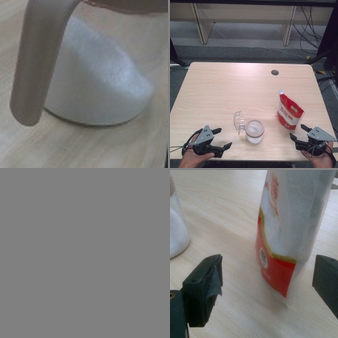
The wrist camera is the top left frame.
From the viewpoint of this photo, the jar at pixel (x=114, y=72) is 7.5 in away.
Pixel (x=143, y=122) appears at a camera distance of 8.9 in.
Comparing pixel (x=109, y=24) and pixel (x=5, y=8), the more distant object is pixel (x=5, y=8).
